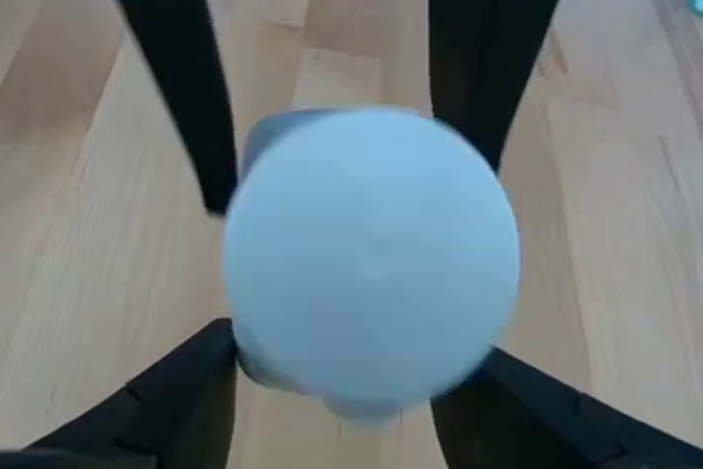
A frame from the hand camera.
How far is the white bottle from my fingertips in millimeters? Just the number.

44

